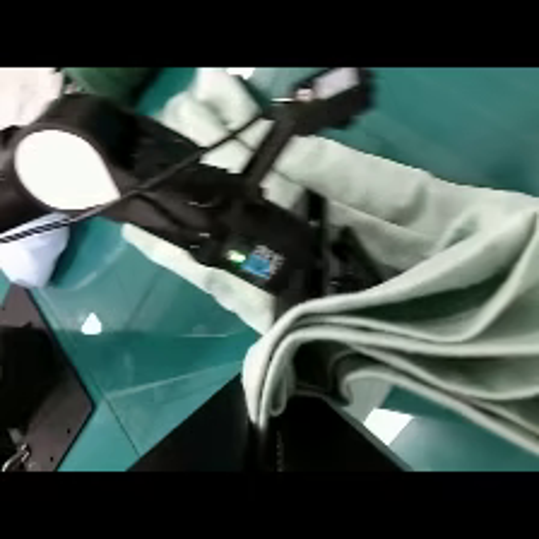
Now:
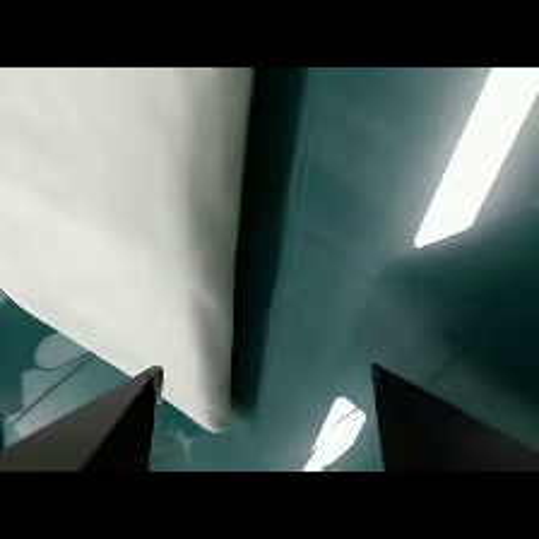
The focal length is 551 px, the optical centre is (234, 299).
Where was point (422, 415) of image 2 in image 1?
on the gripper
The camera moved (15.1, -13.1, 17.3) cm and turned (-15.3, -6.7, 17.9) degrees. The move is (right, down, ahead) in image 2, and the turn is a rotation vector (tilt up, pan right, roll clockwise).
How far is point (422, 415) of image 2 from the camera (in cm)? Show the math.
Same point in image 1: it moves with the camera, so can't triangulate
Depth by eye ~ 13.8 cm
